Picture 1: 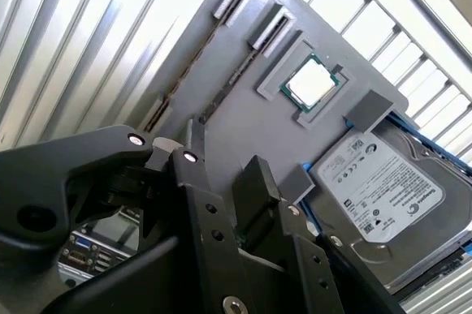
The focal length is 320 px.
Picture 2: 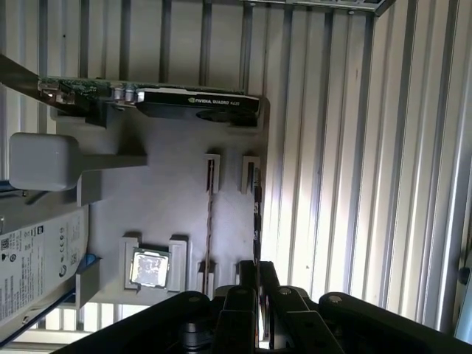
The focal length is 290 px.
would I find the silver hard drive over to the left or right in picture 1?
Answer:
right
